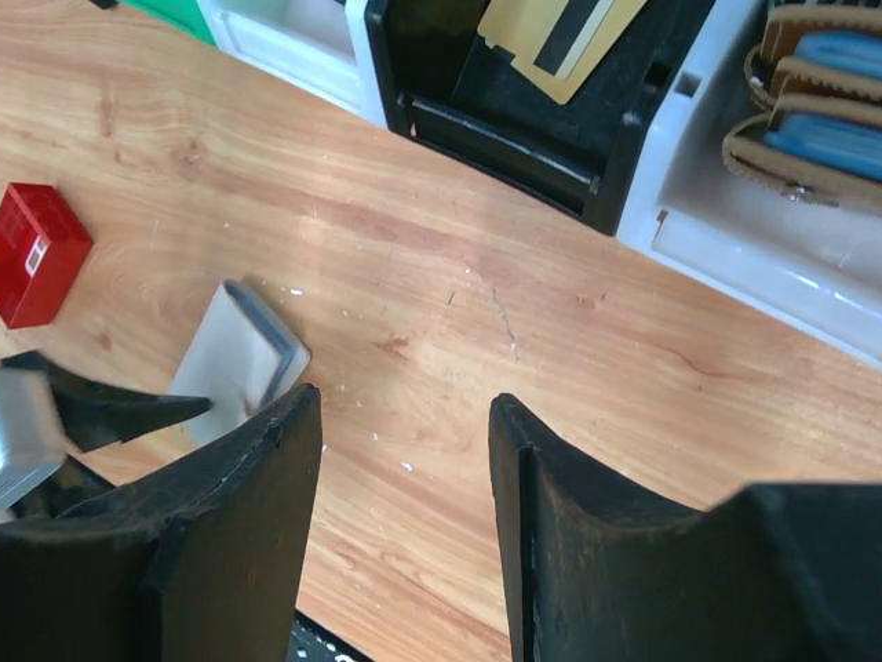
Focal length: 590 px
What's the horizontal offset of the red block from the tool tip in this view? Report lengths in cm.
left by 29.8 cm

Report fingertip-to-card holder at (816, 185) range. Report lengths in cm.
approx. 13.1 cm

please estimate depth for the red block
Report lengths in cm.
approx. 45.6 cm

